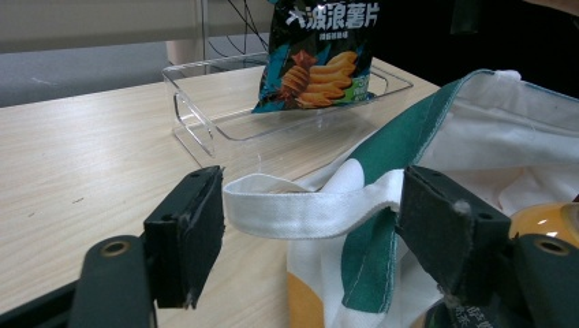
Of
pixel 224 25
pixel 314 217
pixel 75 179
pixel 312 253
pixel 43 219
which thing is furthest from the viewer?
pixel 224 25

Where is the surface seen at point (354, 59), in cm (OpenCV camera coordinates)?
(7.5, -12.2, 34.4)

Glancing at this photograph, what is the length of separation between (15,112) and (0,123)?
2.6 centimetres

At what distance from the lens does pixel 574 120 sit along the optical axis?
24.7 centimetres

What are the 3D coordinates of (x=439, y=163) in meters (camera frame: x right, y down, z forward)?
(0.134, -0.001, 0.265)

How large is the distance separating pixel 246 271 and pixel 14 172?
24.2 cm

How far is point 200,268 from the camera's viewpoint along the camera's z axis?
0.251ft

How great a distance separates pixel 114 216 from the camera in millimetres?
254

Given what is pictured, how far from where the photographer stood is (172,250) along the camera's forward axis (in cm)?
6.6

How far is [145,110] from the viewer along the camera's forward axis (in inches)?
15.33

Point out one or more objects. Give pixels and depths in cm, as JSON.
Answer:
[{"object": "white bag handle", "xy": [307, 208], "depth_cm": 15.1}]

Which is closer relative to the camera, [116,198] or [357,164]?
[357,164]

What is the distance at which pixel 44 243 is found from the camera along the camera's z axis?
226 millimetres

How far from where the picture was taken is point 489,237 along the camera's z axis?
2.57 inches

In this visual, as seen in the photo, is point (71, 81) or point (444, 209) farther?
point (71, 81)

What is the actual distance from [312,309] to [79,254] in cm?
18.2

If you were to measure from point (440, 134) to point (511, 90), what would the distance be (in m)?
0.060

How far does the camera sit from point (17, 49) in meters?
1.172
